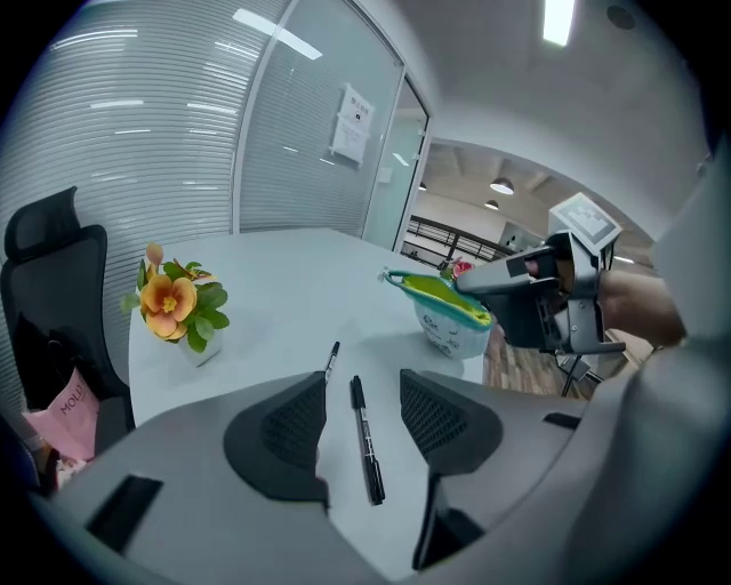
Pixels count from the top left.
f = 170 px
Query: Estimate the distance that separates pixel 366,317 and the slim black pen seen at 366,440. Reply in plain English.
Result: The segment joining pixel 366,317 and the slim black pen seen at 366,440 has a length of 0.233 m.
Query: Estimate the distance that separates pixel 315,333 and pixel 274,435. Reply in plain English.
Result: The segment joining pixel 315,333 and pixel 274,435 has a length of 0.241 m.
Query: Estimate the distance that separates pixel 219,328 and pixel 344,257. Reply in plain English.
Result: The segment joining pixel 219,328 and pixel 344,257 has a length of 0.536 m.
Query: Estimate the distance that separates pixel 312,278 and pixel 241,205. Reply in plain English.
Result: The segment joining pixel 312,278 and pixel 241,205 has a length of 0.574 m.
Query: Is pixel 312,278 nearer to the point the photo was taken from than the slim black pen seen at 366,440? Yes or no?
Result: no
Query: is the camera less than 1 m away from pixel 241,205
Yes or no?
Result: yes
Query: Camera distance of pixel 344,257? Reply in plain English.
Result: Pixel 344,257 sits 0.658 m from the camera.
